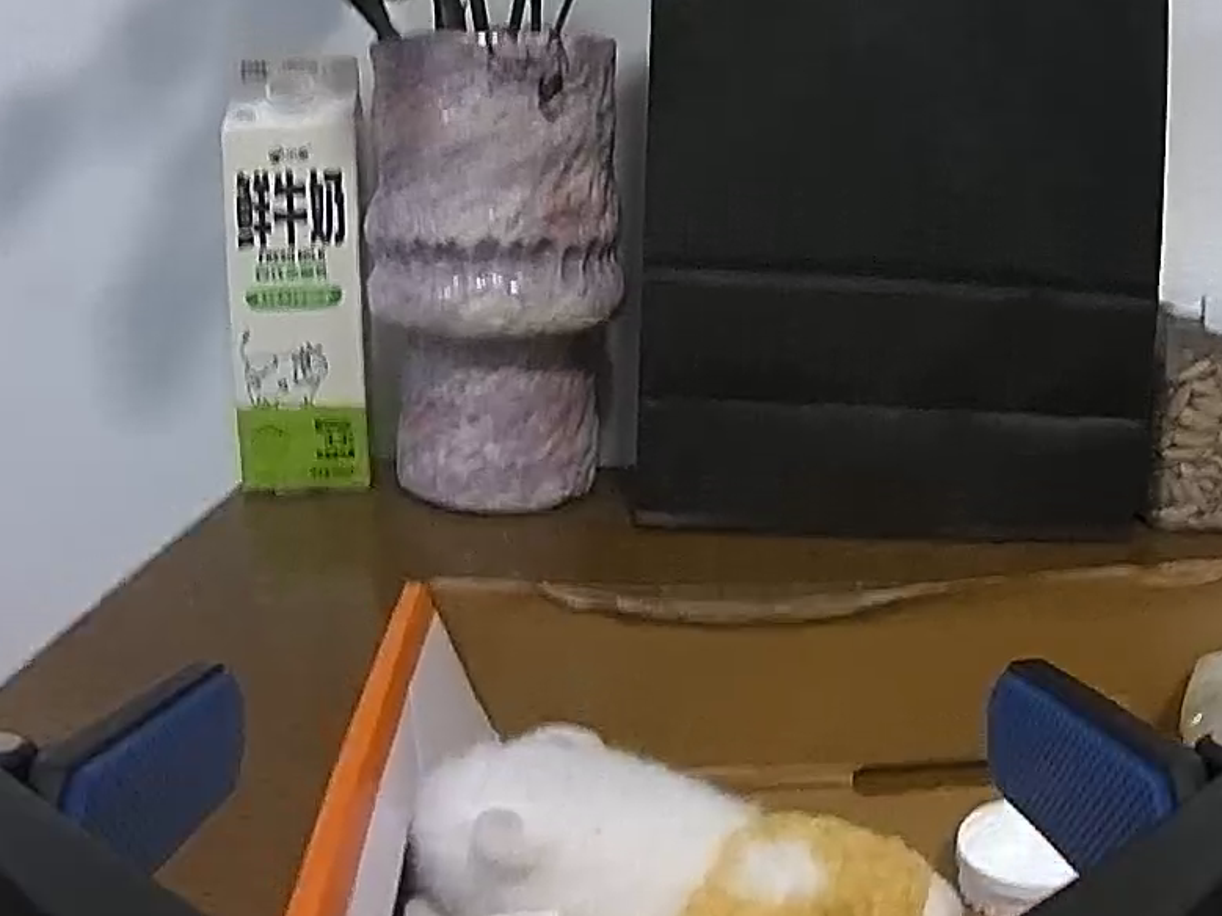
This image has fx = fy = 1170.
Tell me the distance from the viewpoint to the box at (292, 262). about 60.2cm
Tell me how long the box at (292, 262) is, end to end. about 23.5cm
closer to camera: the white cap at (1006, 865) or the plush toy? the plush toy
